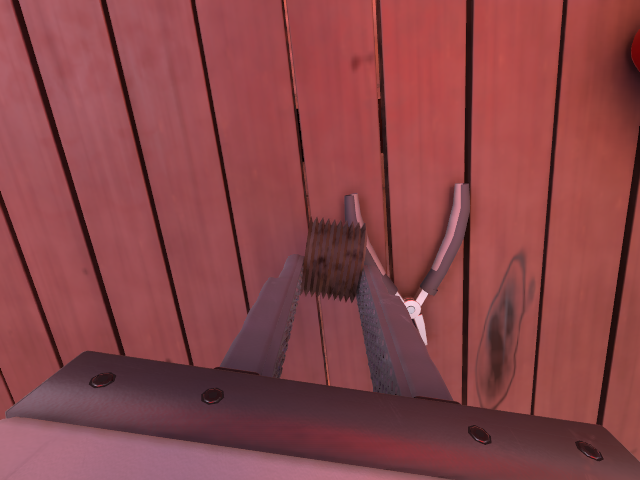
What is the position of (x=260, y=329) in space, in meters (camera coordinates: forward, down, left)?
(0.112, 0.033, 0.022)

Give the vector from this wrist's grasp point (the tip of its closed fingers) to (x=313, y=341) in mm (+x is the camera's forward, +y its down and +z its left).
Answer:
(88, 74, 14)

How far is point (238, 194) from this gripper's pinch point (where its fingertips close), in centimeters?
11.4

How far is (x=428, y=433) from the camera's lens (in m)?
0.064

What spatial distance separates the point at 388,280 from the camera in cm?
26.5

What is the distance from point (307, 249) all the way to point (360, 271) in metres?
0.036

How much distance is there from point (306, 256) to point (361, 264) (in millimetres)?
35

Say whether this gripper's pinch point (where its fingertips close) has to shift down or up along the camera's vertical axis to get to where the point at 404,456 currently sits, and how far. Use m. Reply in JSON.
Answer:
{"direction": "down", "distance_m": 0.017}

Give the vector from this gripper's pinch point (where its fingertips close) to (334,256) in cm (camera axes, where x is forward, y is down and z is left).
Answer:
(-1.5, -1.4, -0.2)

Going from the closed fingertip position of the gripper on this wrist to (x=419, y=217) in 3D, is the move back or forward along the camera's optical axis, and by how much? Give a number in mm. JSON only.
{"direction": "forward", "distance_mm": 55}

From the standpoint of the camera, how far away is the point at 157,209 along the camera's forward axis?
0.876 feet

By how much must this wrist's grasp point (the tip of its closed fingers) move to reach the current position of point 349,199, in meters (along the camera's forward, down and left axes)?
(0.041, -0.058, -0.017)

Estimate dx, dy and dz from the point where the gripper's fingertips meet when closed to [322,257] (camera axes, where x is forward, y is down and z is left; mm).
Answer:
(-15, -14, 6)

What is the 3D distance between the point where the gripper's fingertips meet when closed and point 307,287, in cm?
1.8

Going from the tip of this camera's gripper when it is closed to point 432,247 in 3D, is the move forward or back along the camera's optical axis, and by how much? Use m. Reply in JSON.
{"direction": "forward", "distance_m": 0.061}

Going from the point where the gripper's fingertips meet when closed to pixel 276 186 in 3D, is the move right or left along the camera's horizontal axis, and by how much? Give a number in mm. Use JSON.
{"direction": "left", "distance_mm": 44}

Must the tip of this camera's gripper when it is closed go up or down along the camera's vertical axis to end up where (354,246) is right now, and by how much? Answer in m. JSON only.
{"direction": "up", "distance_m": 0.021}

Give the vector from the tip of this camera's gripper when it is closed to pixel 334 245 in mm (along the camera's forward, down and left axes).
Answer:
(-14, -21, -2)

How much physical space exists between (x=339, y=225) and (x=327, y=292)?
47 millimetres

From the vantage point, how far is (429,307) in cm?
28.2
